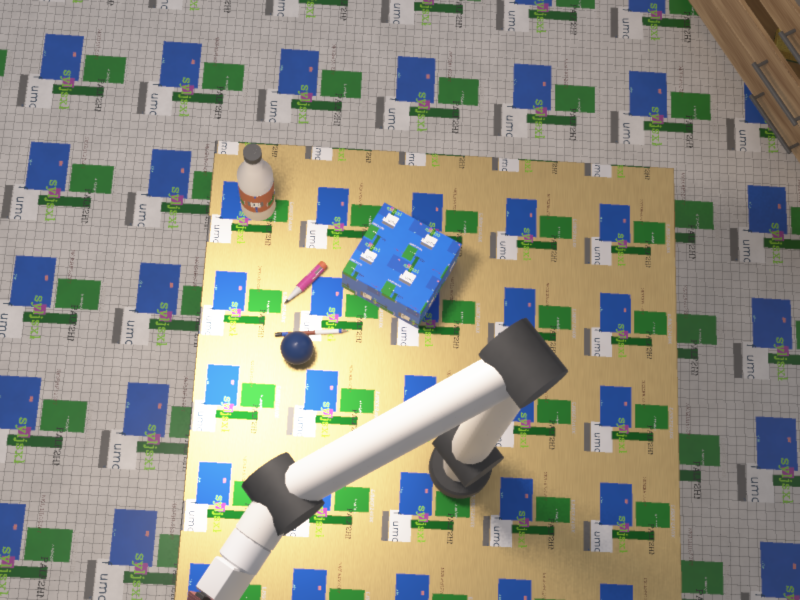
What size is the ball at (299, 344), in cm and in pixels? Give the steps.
Actual span ≈ 5.5 cm
Endpoints: (285, 359), (308, 336)
Span in pixels = √((308 - 285)² + (359 - 336)²) = 33 px
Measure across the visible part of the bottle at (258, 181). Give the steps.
Actual span ≈ 5.8 cm
Endpoints: (238, 183), (273, 180)
Span in pixels = √((273 - 238)² + (183 - 180)²) = 35 px
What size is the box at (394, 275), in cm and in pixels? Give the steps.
Actual span ≈ 16.2 cm
Endpoints: (377, 306), (423, 223)
Span in pixels = √((423 - 377)² + (306 - 223)²) = 95 px
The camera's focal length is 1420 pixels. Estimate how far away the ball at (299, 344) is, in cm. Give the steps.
Depth = focal length × actual span / span in pixels = 1420 × 5.5 / 33 = 236.7 cm
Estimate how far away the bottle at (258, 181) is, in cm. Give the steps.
Depth = focal length × actual span / span in pixels = 1420 × 5.8 / 35 = 235.3 cm
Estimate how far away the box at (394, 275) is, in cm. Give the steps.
Depth = focal length × actual span / span in pixels = 1420 × 16.2 / 95 = 242.1 cm
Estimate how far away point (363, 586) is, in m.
2.30
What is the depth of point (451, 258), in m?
2.38
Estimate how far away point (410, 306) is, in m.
2.35
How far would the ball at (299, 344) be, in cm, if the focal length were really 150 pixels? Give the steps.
Depth = focal length × actual span / span in pixels = 150 × 5.5 / 33 = 25.0 cm
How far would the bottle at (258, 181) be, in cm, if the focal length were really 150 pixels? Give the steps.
Depth = focal length × actual span / span in pixels = 150 × 5.8 / 35 = 24.9 cm
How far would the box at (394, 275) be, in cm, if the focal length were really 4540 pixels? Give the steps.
Depth = focal length × actual span / span in pixels = 4540 × 16.2 / 95 = 774.2 cm
